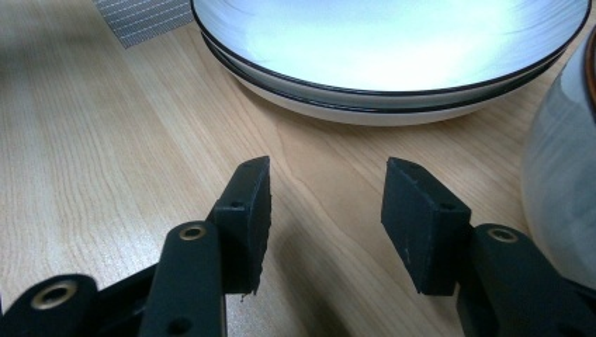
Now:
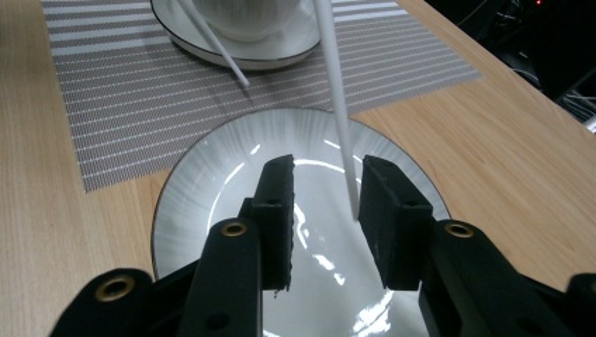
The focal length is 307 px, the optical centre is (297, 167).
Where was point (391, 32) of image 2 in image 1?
out of view
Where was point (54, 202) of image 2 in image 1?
[99, 61]
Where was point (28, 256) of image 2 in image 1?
[86, 99]
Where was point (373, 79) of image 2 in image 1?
out of view
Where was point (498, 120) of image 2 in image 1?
out of view
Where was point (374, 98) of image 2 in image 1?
out of view
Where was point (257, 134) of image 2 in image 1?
out of view
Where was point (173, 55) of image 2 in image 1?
out of view
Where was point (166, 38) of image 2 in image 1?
out of view
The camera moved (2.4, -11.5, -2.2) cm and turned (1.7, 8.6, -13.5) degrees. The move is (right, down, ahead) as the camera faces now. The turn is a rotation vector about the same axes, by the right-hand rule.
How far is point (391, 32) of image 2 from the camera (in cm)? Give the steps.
Match in image 1: out of view, so can't triangulate
Depth: about 41.3 cm
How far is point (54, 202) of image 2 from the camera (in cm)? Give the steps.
Match in image 1: (99, 61)
Lens distortion: small
Corrected for the turn = (99, 61) rotated by (-1.7, -8.6, 13.5) degrees = (64, 7)
Parallax in y = 7 - 202 = -195 px
Pixels from centre = 7 - 167 = -160 px
Depth = (focal length * move down - pixels from centre * move ahead) / parallax = (307 * (-11.5) - (-160) * (-2.2)) / (-195) = (-3530.5 - 352) / (-195) = -3882.5 / (-195) = 19.9 cm
